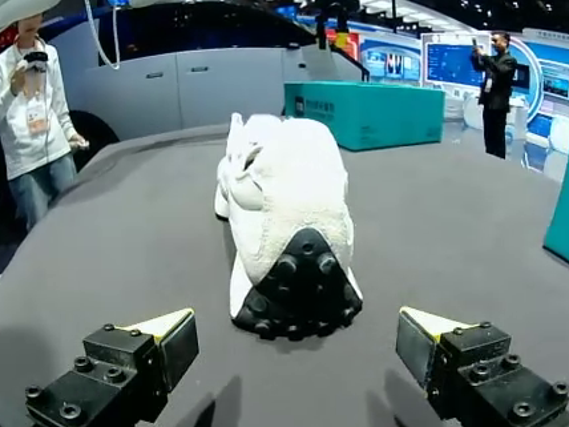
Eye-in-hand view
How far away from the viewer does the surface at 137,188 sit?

around 17.3 inches

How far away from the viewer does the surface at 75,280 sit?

around 8.7 inches

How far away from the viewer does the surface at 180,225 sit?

around 12.4 inches

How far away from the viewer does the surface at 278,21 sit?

around 95.2 inches

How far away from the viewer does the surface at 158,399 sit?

around 2.8 inches

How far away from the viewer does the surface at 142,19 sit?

around 75.1 inches

